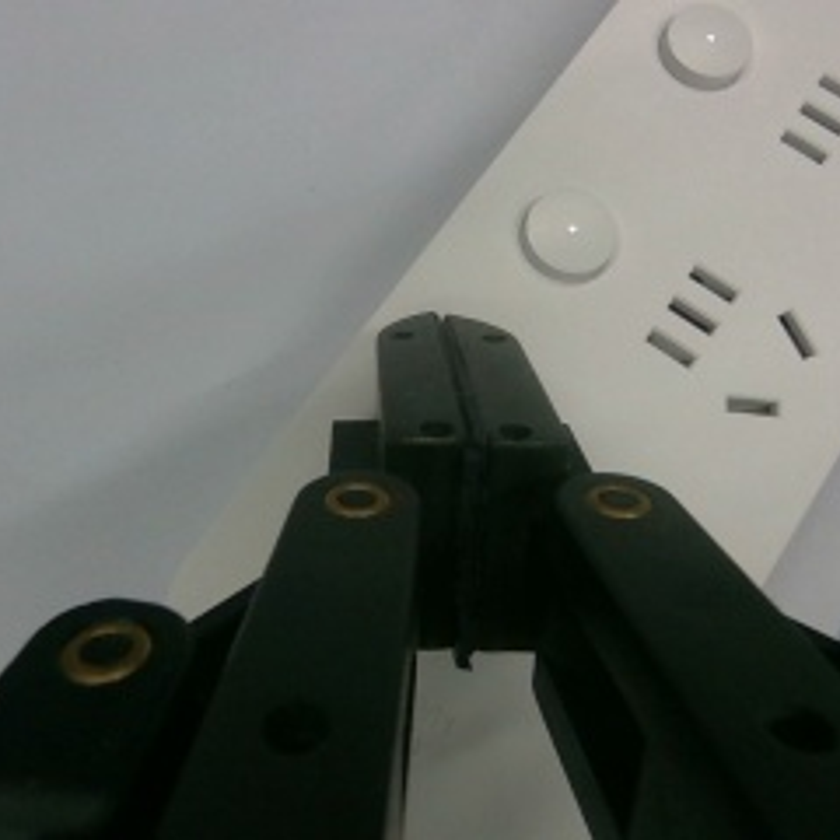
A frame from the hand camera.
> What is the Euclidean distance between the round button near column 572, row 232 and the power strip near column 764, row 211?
About 3 centimeters.
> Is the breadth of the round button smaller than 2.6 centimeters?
Yes.
